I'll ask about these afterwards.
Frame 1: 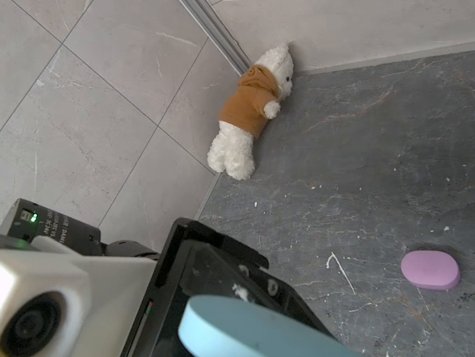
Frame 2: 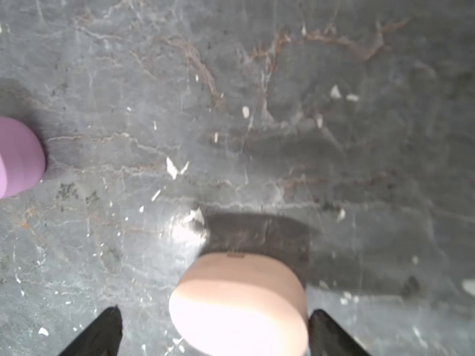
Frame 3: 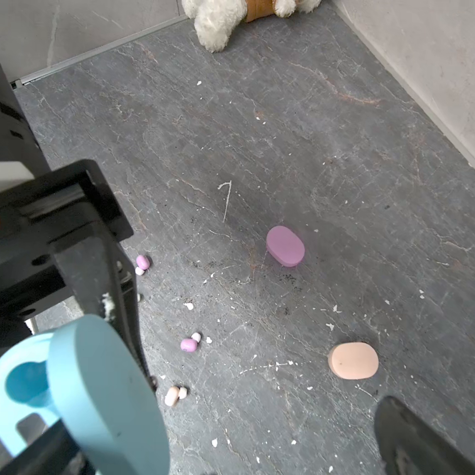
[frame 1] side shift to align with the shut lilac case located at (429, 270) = 251 mm to the right
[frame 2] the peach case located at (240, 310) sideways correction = 8 mm to the right
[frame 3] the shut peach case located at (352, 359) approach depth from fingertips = 194 mm
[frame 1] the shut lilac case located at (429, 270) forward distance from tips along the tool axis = 231 mm
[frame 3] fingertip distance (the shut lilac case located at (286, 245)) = 308 mm
